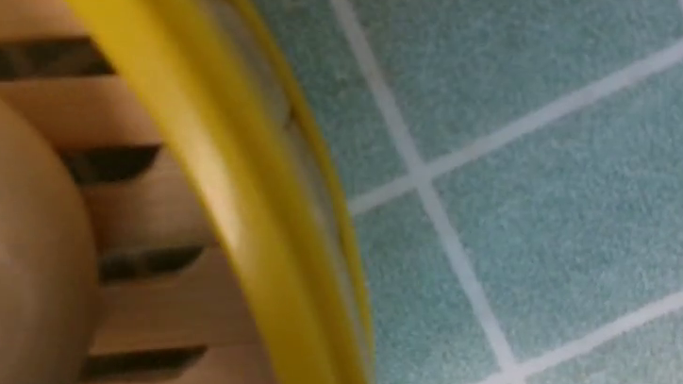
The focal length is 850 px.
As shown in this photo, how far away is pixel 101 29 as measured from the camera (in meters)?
0.065

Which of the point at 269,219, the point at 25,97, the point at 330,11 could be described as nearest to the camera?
the point at 269,219

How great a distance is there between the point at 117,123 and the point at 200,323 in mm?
27

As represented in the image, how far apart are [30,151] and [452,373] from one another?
0.078 metres

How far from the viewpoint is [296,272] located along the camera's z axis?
0.228ft

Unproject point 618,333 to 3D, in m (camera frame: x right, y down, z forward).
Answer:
(0.045, 0.023, 0.139)

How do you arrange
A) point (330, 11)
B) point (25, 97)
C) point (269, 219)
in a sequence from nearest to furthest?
point (269, 219) < point (25, 97) < point (330, 11)

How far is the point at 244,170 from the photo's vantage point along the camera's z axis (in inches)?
2.66

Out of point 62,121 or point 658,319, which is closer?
point 62,121

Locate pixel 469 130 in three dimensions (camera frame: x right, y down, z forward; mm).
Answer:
(19, -9, 130)

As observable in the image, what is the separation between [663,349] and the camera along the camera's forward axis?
0.461 ft

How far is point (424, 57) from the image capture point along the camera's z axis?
0.127 metres

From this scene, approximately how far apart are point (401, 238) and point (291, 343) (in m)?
0.065

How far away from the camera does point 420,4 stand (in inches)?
4.94

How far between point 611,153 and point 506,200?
0.057 feet

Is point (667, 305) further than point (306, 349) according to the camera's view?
Yes

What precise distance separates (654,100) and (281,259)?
8.3cm

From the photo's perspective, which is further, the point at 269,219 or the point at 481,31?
the point at 481,31

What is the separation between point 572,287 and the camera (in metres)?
0.137

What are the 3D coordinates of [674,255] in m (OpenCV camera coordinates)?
(0.053, 0.010, 0.137)

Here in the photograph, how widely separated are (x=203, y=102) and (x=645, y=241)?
0.092m

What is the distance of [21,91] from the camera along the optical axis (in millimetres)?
99

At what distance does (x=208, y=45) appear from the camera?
0.222ft
